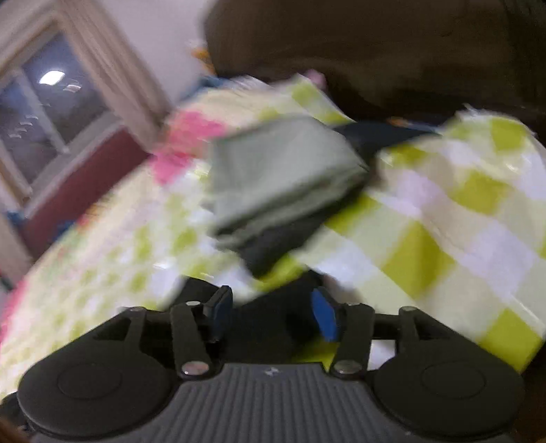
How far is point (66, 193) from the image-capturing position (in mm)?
1773

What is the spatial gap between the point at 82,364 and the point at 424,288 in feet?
0.65

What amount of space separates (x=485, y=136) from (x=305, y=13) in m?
0.55

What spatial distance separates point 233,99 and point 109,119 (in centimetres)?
183.1

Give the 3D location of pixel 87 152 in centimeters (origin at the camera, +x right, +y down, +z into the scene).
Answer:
(-167.3, -64.4, 184.4)

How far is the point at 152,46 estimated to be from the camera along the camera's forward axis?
173.9 centimetres

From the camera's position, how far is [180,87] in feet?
6.64

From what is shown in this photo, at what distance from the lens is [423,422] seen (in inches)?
1.33

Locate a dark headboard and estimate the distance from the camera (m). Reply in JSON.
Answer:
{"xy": [344, 49], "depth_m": 0.493}

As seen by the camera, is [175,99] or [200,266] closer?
[200,266]

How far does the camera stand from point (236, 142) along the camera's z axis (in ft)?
1.28

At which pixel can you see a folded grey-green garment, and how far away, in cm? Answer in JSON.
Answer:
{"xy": [282, 178], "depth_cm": 30.2}

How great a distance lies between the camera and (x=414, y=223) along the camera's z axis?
0.657 ft

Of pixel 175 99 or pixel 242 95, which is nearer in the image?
pixel 242 95

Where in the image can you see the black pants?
(271, 324)

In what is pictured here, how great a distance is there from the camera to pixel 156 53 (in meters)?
1.79

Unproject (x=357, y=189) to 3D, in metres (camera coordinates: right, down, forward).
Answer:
(0.099, -0.038, 0.292)

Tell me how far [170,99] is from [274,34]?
174.6 cm

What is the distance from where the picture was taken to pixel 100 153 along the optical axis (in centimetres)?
182.1

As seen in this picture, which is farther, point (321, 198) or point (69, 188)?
point (69, 188)
